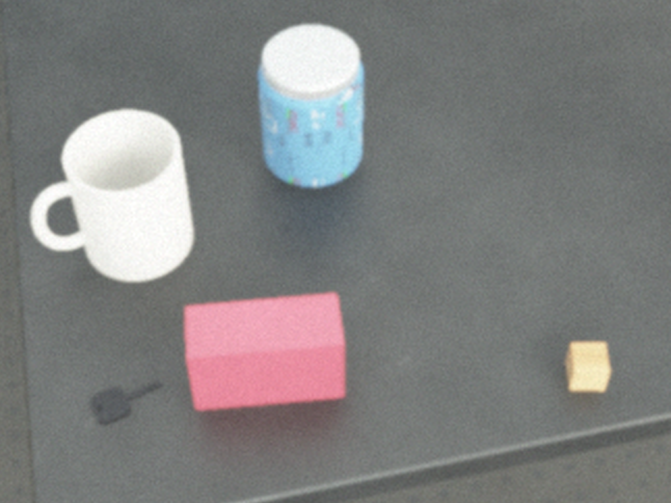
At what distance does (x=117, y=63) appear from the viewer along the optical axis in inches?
43.67

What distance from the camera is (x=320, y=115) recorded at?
931mm

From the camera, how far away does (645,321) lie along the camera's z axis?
913 millimetres

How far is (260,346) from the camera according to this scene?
0.815 m

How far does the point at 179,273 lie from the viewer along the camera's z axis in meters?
0.943

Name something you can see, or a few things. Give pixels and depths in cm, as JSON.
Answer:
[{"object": "jar", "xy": [310, 104], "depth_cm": 92.4}, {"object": "mug", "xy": [133, 219], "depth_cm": 88.0}, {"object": "block", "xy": [586, 366], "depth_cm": 85.7}, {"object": "key", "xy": [117, 402], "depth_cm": 86.2}]

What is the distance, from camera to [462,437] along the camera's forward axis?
848 mm

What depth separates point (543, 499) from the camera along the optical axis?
1744 mm

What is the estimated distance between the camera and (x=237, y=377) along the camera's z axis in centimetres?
83.3

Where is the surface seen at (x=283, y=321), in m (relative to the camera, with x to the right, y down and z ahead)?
(-0.038, 0.050, 0.829)

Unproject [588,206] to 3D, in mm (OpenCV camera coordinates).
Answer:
(214, -39, 988)

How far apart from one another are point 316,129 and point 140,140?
0.147 meters
